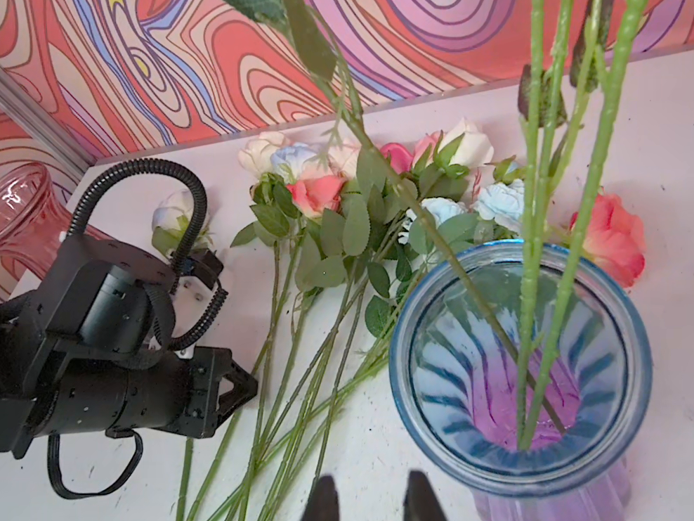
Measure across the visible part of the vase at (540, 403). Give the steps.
Real size ≈ 9.3 cm
Edges: (390, 375), (640, 422)
Size in pixels = √((640 - 390)² + (422 - 375)²) = 254 px
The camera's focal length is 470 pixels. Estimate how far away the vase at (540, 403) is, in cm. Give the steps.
Depth = focal length · real size / size in pixels = 470 · 9.3 / 254 = 17.2 cm
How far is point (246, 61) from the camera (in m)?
0.70
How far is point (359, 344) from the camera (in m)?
0.47
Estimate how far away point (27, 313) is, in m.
0.29
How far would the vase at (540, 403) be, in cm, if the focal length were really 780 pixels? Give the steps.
Depth = focal length · real size / size in pixels = 780 · 9.3 / 254 = 28.6 cm
